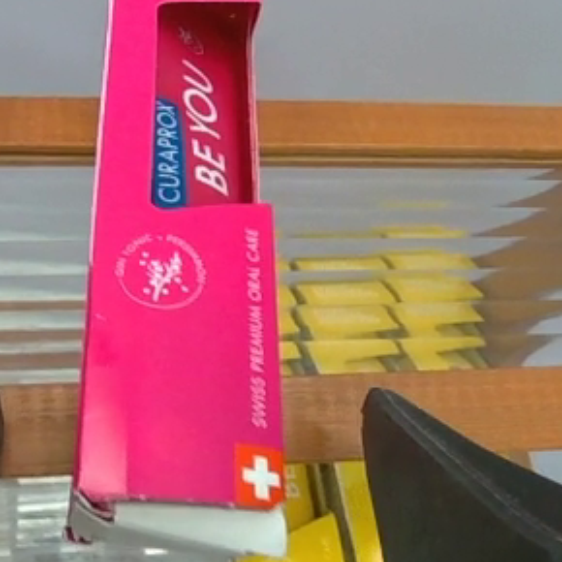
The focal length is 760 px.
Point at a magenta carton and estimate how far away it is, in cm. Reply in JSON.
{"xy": [187, 223], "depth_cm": 14.7}
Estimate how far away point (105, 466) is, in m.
0.122
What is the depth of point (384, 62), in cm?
28.0
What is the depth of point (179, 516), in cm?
12.2
